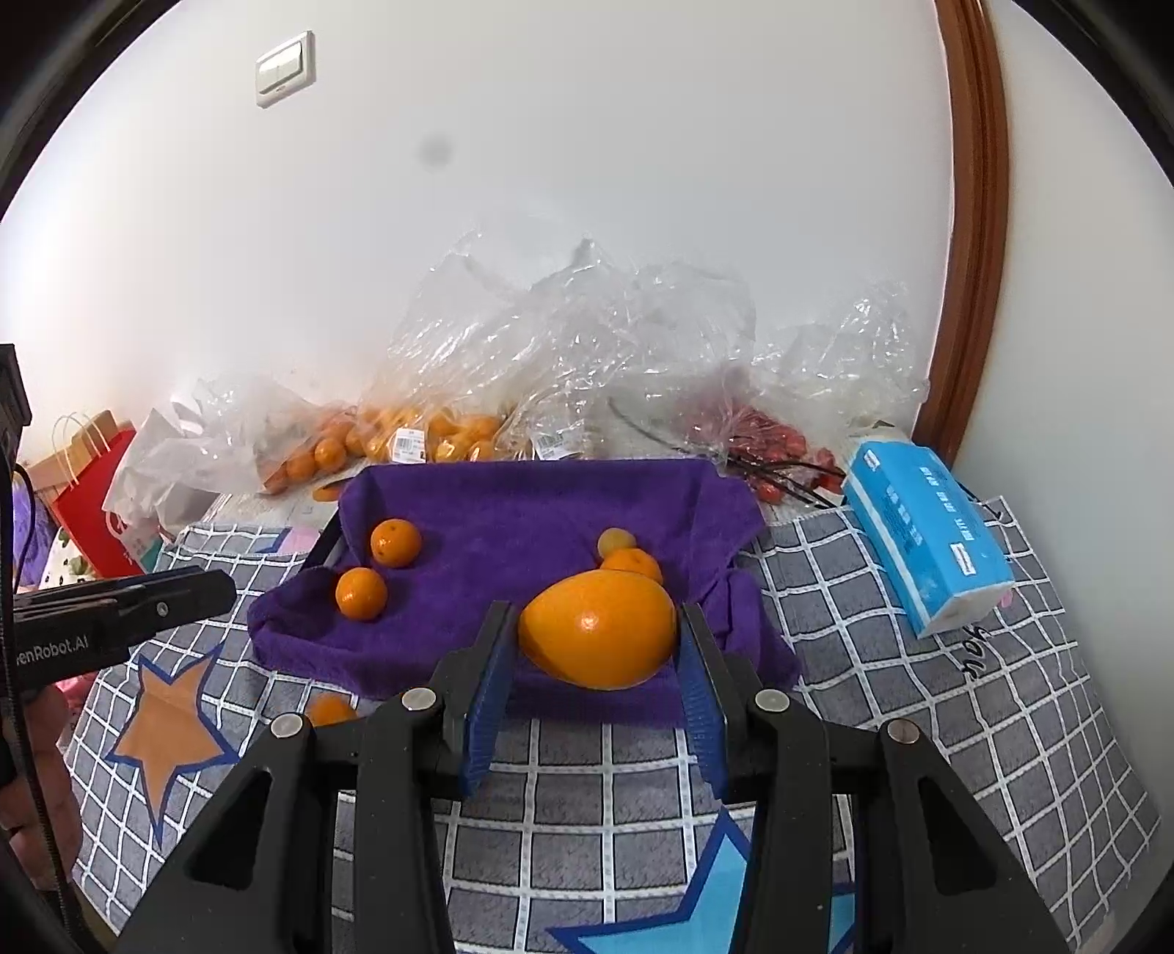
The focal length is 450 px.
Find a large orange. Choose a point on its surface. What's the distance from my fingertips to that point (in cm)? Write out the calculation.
Where the fingertips would meet: pixel (599, 624), depth ≈ 12.9 cm
Large orange: pixel (601, 627), depth ≈ 10.4 cm
Forward = object depth - fingertip depth = 10.4 - 12.9 = -2.5 cm
Right of the fingertips ≈ 0.0 cm
Down from the fingertips ≈ -0.6 cm
Straight-line distance = √(forward² + right² + down²) = √((-2.5)² + 0.0² + (-0.6)²) = 2.6 cm
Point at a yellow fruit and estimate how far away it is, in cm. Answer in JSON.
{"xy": [613, 538], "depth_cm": 32.4}
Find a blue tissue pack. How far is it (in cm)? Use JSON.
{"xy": [943, 561], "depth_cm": 23.1}
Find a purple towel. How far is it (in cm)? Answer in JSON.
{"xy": [507, 528], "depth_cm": 37.2}
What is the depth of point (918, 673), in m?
0.229
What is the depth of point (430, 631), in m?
0.294
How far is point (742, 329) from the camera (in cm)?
30.3
